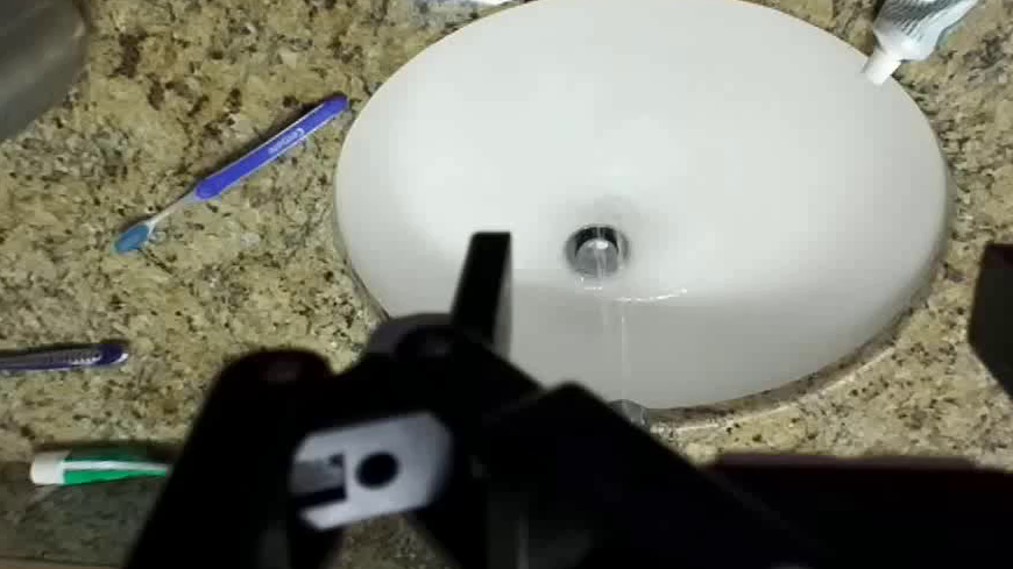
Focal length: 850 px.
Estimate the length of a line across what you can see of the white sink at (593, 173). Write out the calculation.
True size ≈ 40.2 cm
Opposite edges: (367, 101), (930, 282)
Size in the image = √((930 − 367)² + (282 − 101)²) = 591 px
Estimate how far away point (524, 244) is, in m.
0.575
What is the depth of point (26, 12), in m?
0.424
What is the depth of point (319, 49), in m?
0.492
